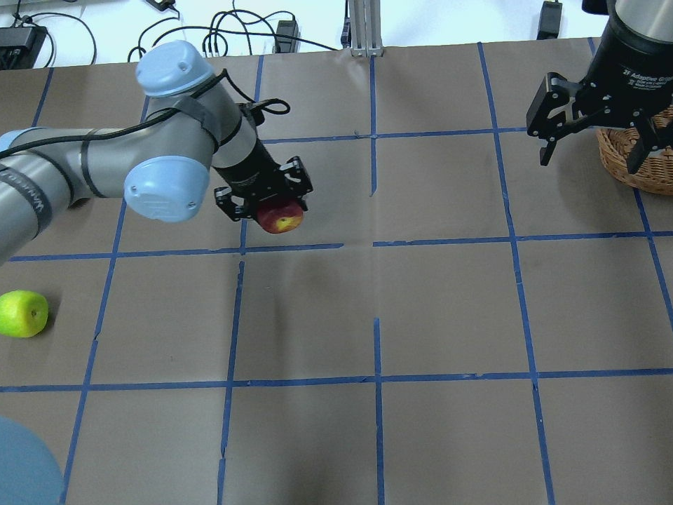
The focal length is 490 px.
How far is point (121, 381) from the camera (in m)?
0.80
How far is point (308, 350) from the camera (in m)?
0.81
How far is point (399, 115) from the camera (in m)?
1.00
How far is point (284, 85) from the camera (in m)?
1.05
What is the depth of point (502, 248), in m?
0.87
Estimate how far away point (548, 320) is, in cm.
81.0
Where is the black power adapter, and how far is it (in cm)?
(550, 19), 115.5 cm
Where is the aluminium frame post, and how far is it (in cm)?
(366, 15), 97.1 cm
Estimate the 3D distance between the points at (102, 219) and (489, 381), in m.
0.77
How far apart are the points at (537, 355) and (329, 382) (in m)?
0.34
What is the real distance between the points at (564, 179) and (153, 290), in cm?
77.8
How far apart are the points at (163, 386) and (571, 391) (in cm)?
65.1
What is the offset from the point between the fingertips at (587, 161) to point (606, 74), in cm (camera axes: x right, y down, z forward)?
-3.7, -5.2, -11.8
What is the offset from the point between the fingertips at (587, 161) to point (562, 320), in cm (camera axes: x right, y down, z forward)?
8.4, 21.2, 27.4
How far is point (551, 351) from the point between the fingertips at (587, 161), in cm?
36.9
